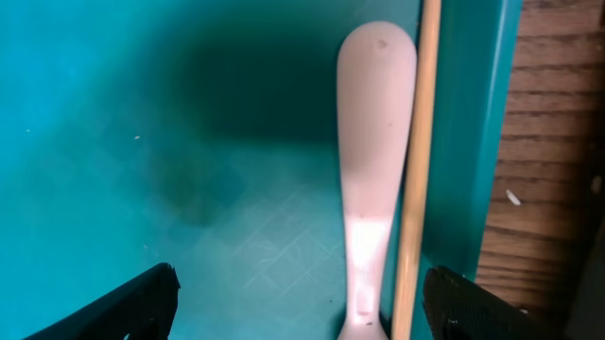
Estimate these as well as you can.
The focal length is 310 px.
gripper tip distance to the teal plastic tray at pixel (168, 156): 6.2 cm.
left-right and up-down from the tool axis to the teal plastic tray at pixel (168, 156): Left by 4.6 cm, up by 3.0 cm.
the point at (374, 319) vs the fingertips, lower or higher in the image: Lower.
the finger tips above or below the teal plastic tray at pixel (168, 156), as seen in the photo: Below.
